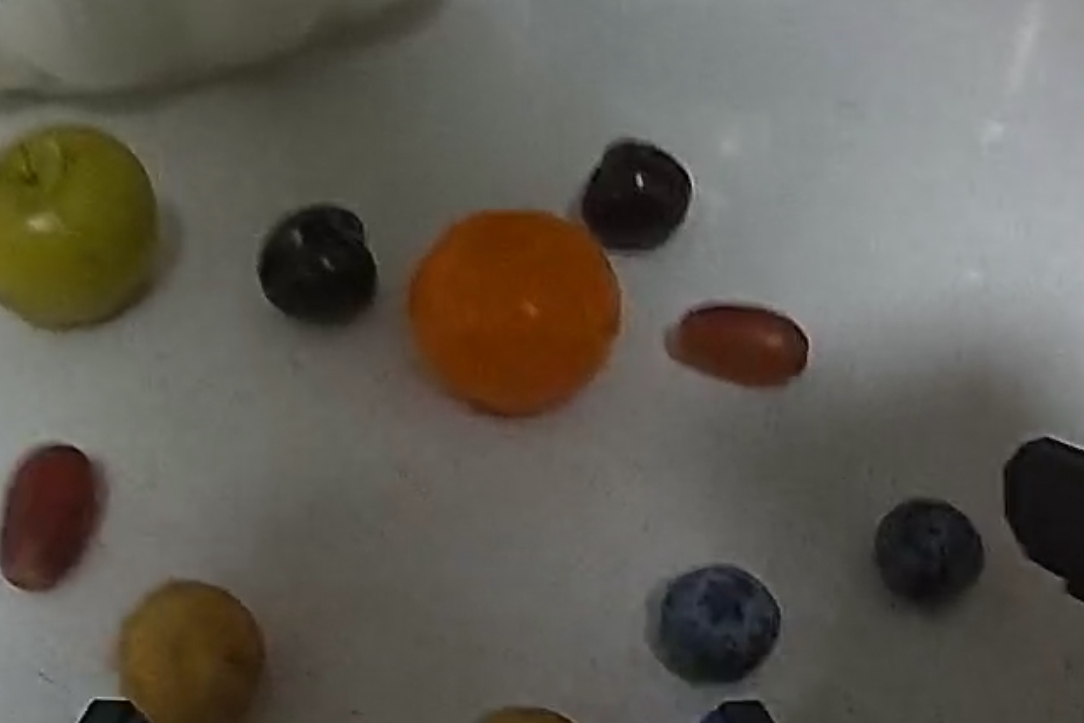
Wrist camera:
Q: Laying a cloth over one half of the frame, right or left, which half leaves the round green apple uncovered?
A: right
Q: If the round green apple and the round orange at (518, 295) were accidentally swapped, on which side of the round green apple would the round orange at (518, 295) then be, left or right?
A: left
